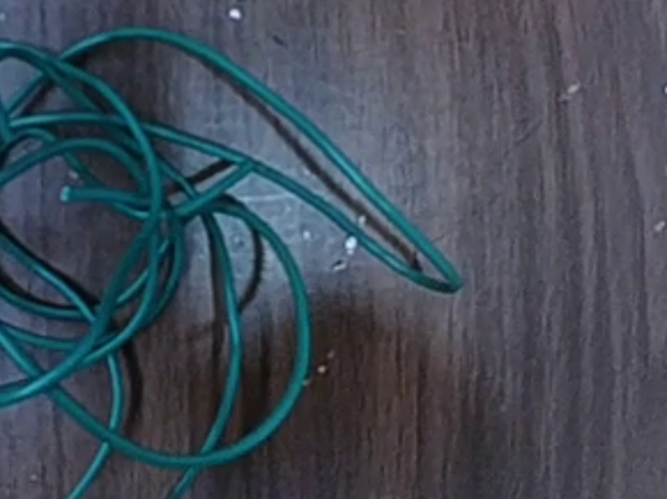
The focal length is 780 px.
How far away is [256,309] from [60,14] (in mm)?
63

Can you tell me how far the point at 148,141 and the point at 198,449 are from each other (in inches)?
2.29

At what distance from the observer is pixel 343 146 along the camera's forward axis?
0.456ft

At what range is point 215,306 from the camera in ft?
0.46

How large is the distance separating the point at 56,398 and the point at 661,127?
5.11 inches

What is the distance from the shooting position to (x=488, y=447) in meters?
0.15

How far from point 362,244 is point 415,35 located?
39 millimetres

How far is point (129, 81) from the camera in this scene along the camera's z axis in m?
0.13

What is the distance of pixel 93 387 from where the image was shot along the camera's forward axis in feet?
0.45

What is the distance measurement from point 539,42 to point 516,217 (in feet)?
0.11

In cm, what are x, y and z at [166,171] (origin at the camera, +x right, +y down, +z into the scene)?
(-2.9, -1.3, 13.3)

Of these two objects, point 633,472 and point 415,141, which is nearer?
point 415,141

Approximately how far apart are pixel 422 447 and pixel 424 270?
0.04 meters

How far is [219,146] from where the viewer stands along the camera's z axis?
0.13 m

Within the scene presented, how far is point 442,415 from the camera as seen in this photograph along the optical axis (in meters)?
0.15

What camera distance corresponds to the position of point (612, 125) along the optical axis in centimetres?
15.0

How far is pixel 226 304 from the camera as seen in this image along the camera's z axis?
13.9 cm

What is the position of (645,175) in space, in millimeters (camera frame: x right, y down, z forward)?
(65, -13, 153)

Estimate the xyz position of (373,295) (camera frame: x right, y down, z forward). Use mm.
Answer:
(7, 8, 144)

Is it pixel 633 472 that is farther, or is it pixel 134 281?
pixel 633 472
